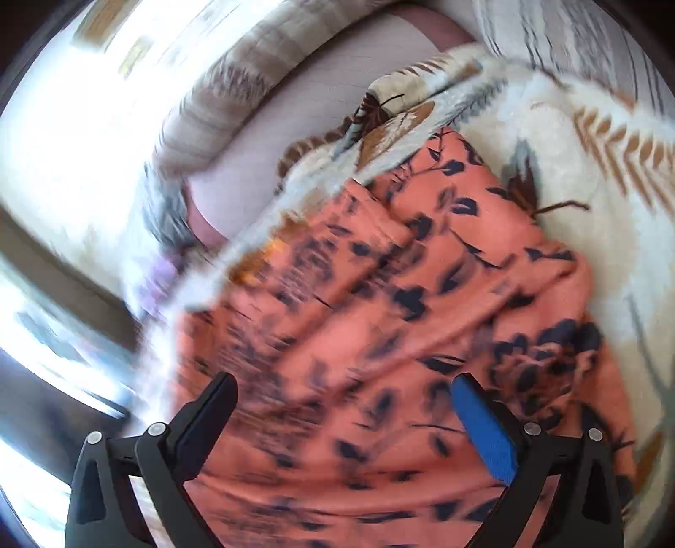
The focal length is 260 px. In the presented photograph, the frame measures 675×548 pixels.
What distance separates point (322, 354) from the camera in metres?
0.16

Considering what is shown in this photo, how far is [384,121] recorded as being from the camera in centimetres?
30.5

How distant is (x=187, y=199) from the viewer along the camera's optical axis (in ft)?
1.64

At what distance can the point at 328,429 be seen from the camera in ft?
0.43

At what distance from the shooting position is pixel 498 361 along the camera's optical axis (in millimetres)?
91

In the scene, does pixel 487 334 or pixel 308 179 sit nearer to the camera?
pixel 487 334

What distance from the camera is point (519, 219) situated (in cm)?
9.9

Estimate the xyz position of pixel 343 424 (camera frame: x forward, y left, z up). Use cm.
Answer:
(12.7, -0.1, -6.9)

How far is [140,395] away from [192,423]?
761mm

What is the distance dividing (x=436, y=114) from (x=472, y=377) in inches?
11.32

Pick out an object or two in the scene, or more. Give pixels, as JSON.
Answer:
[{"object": "blanket", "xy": [590, 189]}]

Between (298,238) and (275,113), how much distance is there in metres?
0.30

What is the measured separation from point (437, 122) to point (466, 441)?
0.946ft

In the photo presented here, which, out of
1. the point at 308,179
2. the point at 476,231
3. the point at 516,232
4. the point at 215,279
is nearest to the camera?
the point at 516,232

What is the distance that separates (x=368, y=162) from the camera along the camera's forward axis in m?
0.27

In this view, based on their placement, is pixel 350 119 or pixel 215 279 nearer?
pixel 350 119

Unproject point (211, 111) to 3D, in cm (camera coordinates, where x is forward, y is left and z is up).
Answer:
(31.5, 22.1, 31.4)

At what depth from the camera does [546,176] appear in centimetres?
10.3
